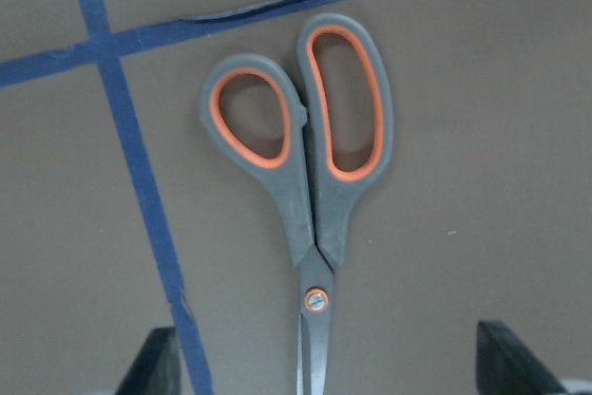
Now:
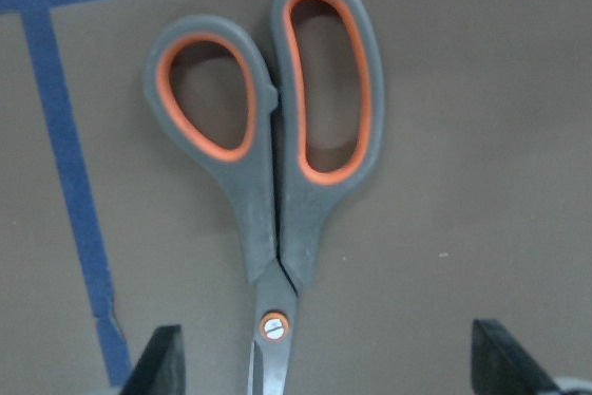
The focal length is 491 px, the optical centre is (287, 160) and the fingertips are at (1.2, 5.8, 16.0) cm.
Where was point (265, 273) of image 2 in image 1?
[306, 256]
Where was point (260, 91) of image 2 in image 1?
[292, 110]
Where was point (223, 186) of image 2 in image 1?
[267, 188]
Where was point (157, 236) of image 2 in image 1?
[216, 233]
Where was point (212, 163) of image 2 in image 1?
[258, 170]
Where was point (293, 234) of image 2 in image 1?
[327, 224]
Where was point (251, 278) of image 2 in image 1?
[295, 261]
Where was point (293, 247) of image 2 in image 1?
[327, 234]
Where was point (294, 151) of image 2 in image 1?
[323, 156]
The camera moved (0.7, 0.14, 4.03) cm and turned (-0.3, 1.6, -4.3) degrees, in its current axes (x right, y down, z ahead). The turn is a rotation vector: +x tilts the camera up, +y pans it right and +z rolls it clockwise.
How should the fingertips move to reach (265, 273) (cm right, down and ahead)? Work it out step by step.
Match in image 1: (306, 256)
Lens distortion: small
Corrected for the turn = (306, 256) rotated by (0.3, -1.6, 4.3) degrees = (285, 254)
Disparity in x = 285 - 265 = 20 px
Pixels from centre = 285 - 287 = -2 px
Depth = (focal length × move right - pixels from centre × move ahead) / disparity = (491 × 0.7 - (-2) × 4.03) / 20 = (343.7 - (-8.06)) / 20 = 351.76 / 20 = 17.6 cm
Right of the camera = (x - centre x) × depth / focal length = (265 - 287) × 17.6 / 491 = -0.8 cm
Down from the camera = (y - centre y) × depth / focal length = (273 - 160) × 17.6 / 491 = 4.1 cm
From the fingertips = (right, down, depth) - fingertips = (-0.8, 4.1, 17.6) - (1.2, 5.8, 16.0) = (-2.0, -1.7, 1.6) cm
Would the fingertips close on that exact spot? no
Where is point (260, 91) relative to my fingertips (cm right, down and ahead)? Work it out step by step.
Match in image 1: (292, 110)
Lens distortion: small
Corrected for the turn = (292, 110) rotated by (0.3, -1.6, 4.3) degrees = (282, 107)
Disparity in x = 282 - 260 = 22 px
Pixels from centre = 282 - 287 = -5 px
Depth = (focal length × move right - pixels from centre × move ahead) / disparity = (491 × 0.7 - (-5) × 4.03) / 22 = (343.7 - (-20.15)) / 22 = 363.85 / 22 = 16.5 cm
Right of the camera = (x - centre x) × depth / focal length = (260 - 287) × 16.5 / 491 = -0.9 cm
Down from the camera = (y - centre y) × depth / focal length = (91 - 160) × 16.5 / 491 = -2.3 cm
From the fingertips = (right, down, depth) - fingertips = (-0.9, -2.3, 16.5) - (1.2, 5.8, 16.0) = (-2.1, -8.1, 0.5) cm
Would the fingertips close on that exact spot? no
